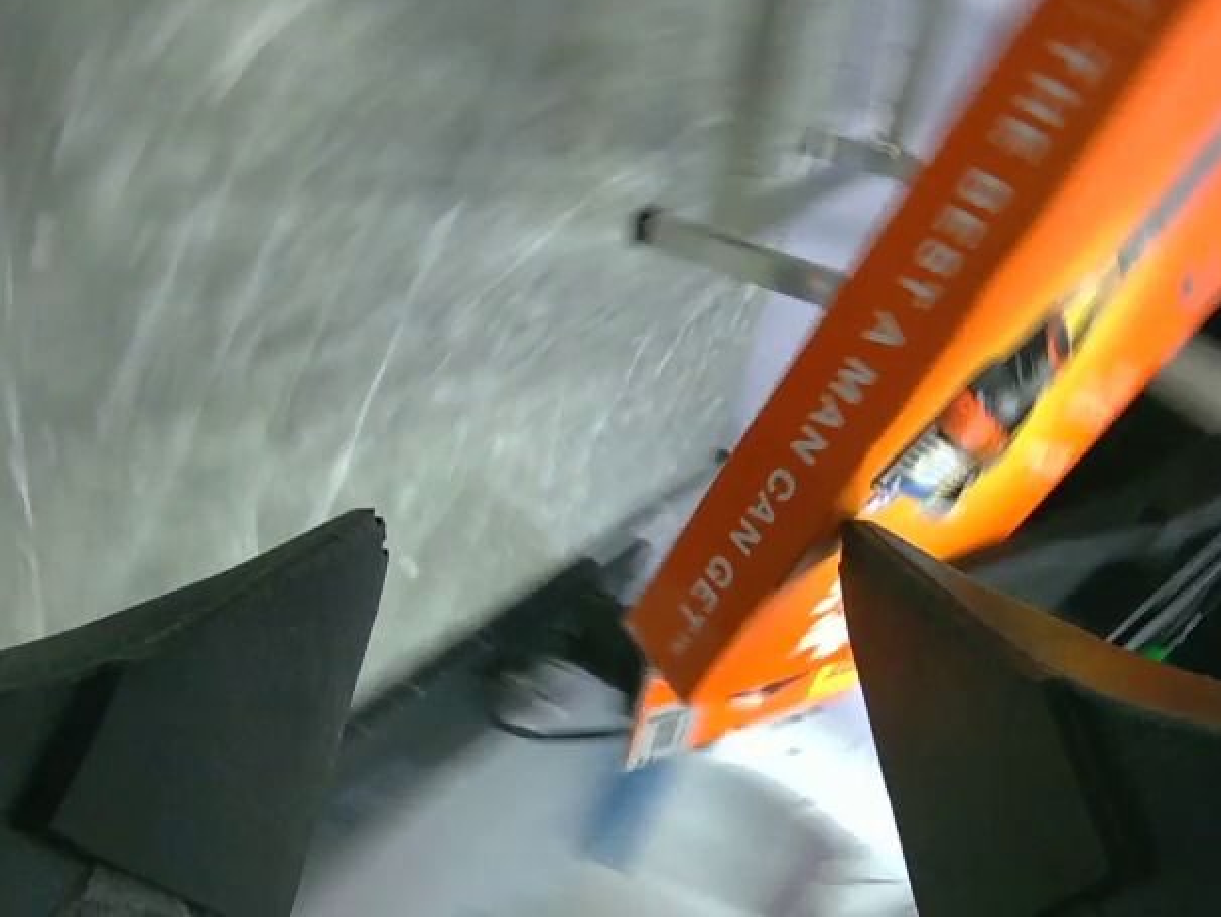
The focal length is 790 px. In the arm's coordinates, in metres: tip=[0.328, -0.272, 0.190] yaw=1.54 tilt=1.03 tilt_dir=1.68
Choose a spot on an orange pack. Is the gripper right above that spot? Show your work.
Orange pack: pixel (1099, 196)
Where the gripper would land: (87, 273)
Error right in the picture ~ 0.048 m
Error up in the picture ~ 0.063 m
Picture right, in the arm's axes = (cos(yaw), sin(yaw)) = (cos(1.54), sin(1.54)) = (0.031, 1.000)
Picture up, in the arm's axes = (-sin(yaw), cos(yaw)) = (-1.000, 0.031)
Move = error right * picture right + error up * picture up = 0.048 * (0.031, 1.000) + 0.063 * (-1.000, 0.031) = (-0.062, 0.050) m
Goal = tip + move = (0.328, -0.272) + (-0.062, 0.050) = (0.266, -0.222) m
Distance to move = sqrt((-0.062)**2 + 0.050**2) = 0.080 m
Lined up (within 0.02 m)? 0.080 >= 0.02, so no
